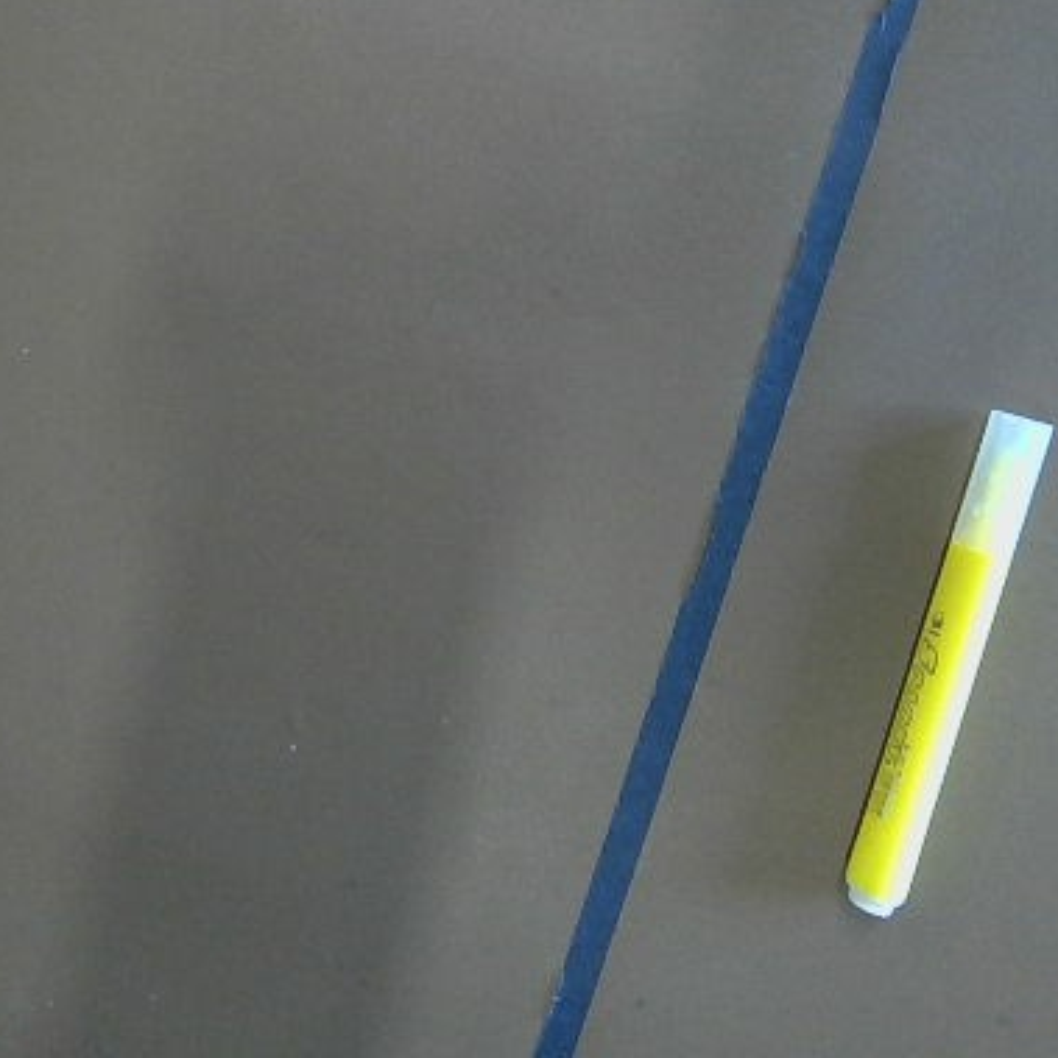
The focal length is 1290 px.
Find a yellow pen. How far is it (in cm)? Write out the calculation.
Location: (933, 699)
Edge pixels: (865, 913), (1023, 416)
Span in pixels = sqrt((1023 - 865)^2 + (913 - 416)^2) = 522 px
Real span ≈ 13.3 cm
Distance = focal length * real span / span in pixels = 1290 * 13.3 / 522 = 32.9 cm
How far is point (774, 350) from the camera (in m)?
0.338
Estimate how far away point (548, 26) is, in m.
0.341
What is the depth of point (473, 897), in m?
0.349
